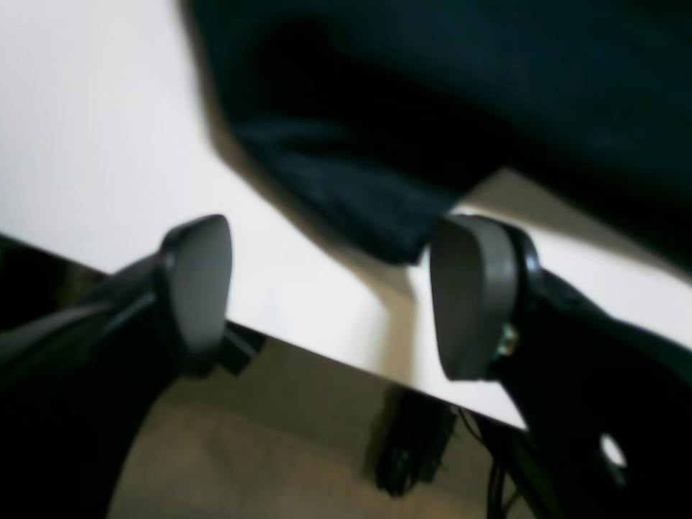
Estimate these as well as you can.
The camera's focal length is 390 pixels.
Pixel (231, 433) — depth? Report lengths in centimetres. -> 92.7 cm
Camera-to-pixel (520, 93) range? Report lengths in centimetres. -> 13.1 cm
How far apart, point to point, are pixel (636, 34) and pixel (200, 391)? Report lengths in centimetres. -> 99.1 cm
the depth at pixel (200, 391)? Report lengths in centimetres. -> 92.5 cm
Please determine how far apart pixel (231, 433) and pixel (221, 453) are. Report lengths in centimetres. -> 5.8 cm
